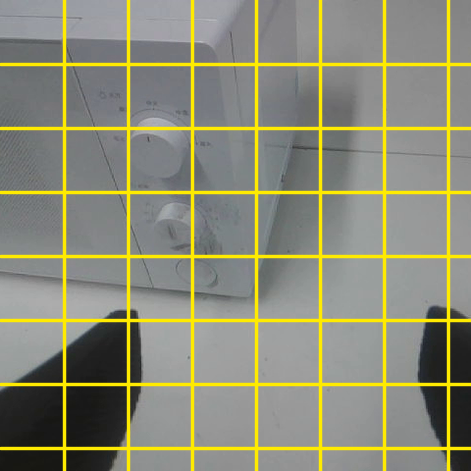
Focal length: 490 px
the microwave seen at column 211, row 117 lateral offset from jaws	left: 39 mm
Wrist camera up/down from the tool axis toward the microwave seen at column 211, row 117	up
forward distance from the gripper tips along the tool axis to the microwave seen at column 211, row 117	211 mm
